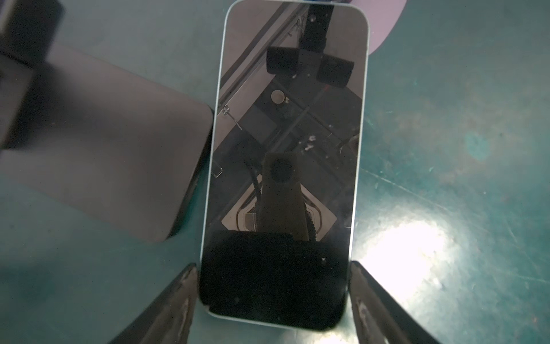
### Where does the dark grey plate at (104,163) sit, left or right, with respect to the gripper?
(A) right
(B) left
B

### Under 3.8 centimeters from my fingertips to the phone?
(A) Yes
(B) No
B

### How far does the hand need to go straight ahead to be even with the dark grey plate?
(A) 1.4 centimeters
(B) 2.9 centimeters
B

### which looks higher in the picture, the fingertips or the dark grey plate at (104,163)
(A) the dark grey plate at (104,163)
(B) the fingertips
A

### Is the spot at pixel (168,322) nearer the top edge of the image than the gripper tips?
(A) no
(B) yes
A

